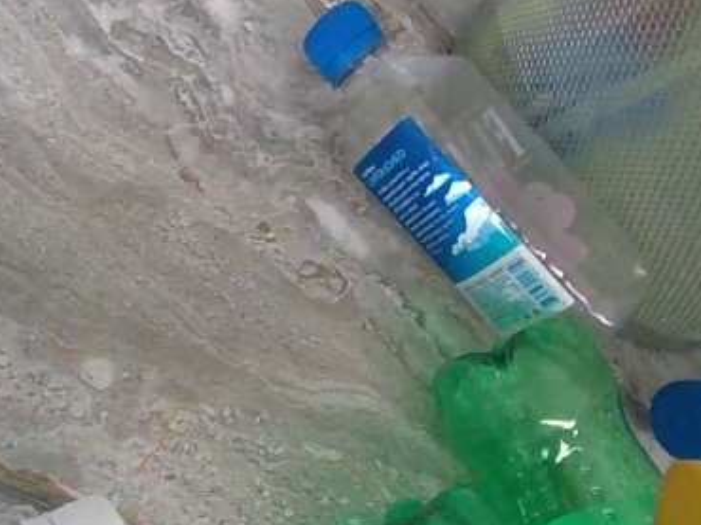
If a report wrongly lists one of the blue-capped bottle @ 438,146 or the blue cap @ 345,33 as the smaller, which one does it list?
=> the blue-capped bottle
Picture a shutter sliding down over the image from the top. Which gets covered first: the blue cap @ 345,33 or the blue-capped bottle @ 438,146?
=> the blue cap
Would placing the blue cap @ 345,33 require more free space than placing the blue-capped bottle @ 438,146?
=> no
